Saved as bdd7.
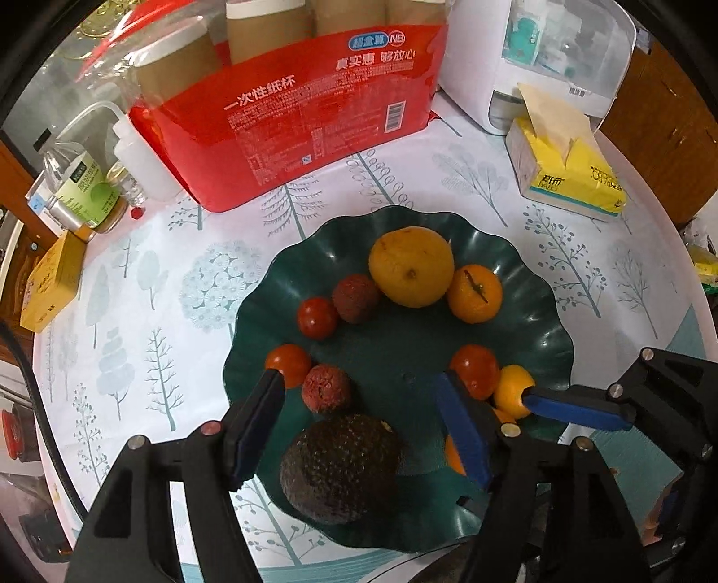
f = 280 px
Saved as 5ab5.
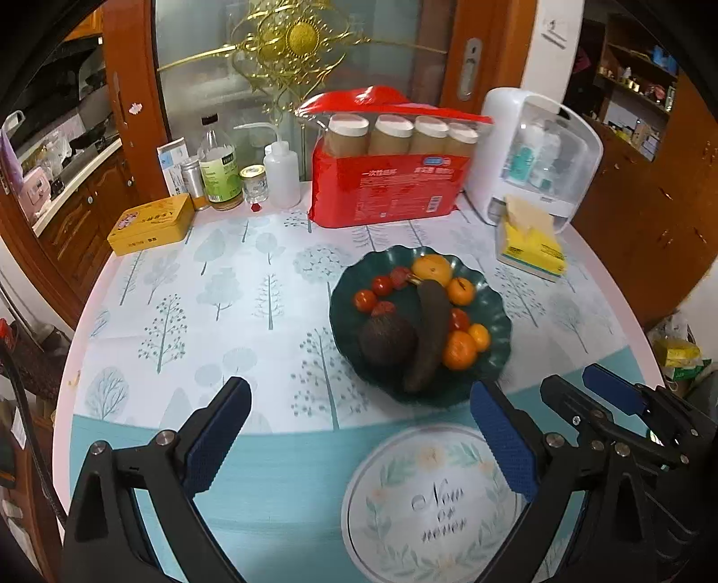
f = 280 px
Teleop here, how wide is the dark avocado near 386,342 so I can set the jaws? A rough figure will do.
6 centimetres
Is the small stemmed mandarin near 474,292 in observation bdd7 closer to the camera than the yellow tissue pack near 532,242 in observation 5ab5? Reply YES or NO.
YES
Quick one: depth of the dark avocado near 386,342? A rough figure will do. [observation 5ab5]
27 centimetres
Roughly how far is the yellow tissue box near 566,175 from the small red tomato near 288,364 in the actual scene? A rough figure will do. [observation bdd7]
29 centimetres
